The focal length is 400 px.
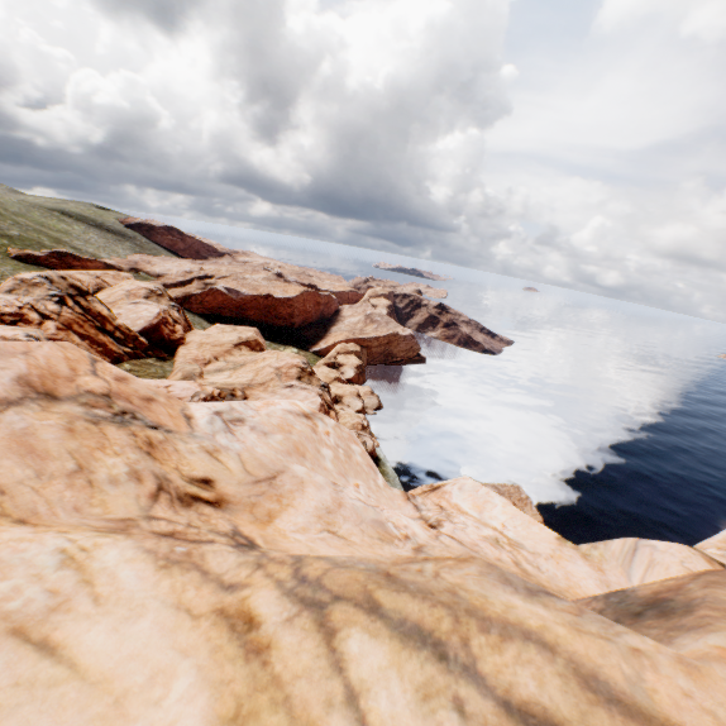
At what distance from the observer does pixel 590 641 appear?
446cm

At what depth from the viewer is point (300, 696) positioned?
3.97 metres

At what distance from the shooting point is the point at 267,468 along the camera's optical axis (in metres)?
10.8

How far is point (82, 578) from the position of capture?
5005 mm

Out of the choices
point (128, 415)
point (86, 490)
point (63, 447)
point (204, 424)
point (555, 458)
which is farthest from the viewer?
point (555, 458)

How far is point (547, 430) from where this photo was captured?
69.3 m

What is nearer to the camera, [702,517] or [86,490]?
[86,490]

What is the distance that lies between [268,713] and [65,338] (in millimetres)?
44483

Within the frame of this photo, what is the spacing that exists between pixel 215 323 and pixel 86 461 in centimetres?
6889

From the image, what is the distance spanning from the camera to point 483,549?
11.6m

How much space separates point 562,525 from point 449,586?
4727 cm

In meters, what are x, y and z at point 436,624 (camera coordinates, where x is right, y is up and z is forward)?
(0.88, -3.10, 4.74)

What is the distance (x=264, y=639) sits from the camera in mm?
4605

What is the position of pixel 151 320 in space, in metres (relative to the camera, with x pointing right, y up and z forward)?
(-26.62, 5.22, 50.78)

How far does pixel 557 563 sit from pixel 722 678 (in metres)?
8.57

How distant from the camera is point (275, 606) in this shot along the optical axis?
5068mm

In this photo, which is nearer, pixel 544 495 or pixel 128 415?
pixel 128 415

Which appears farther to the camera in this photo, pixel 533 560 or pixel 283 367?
pixel 283 367

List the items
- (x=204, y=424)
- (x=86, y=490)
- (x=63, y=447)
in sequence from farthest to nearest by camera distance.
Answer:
1. (x=204, y=424)
2. (x=63, y=447)
3. (x=86, y=490)

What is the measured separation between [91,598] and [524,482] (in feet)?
179

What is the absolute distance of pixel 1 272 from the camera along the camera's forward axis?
5192cm

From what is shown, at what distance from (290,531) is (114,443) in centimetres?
403

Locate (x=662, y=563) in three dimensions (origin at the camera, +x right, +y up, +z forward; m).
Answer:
(8.02, -5.40, 10.81)
